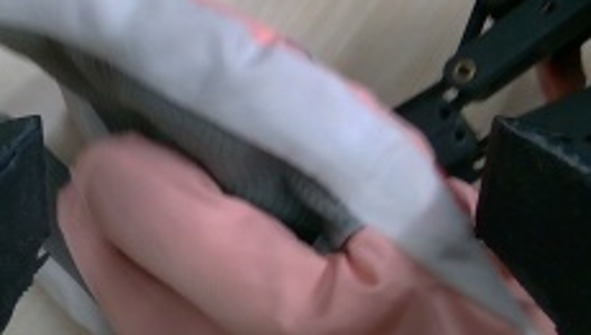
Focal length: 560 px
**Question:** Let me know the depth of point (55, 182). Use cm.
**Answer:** 16.5

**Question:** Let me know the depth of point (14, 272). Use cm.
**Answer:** 7.9

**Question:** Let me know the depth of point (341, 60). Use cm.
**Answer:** 21.7

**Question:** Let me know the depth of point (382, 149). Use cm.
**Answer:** 10.2

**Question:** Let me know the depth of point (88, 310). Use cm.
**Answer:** 14.9

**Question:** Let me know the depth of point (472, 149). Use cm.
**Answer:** 14.5

